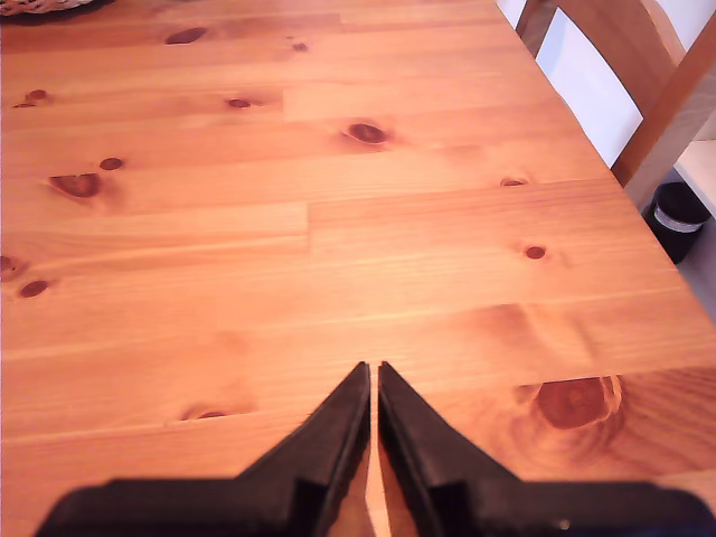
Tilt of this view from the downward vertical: 42°
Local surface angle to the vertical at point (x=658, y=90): 10°
